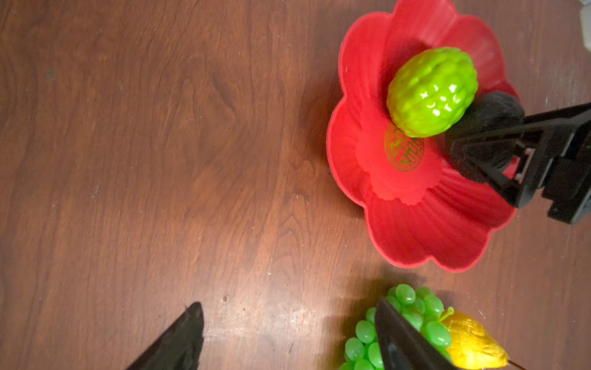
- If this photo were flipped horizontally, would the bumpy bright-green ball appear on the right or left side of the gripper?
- Left
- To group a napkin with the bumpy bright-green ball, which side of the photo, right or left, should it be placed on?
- Right
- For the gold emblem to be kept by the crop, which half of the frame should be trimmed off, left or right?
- Left
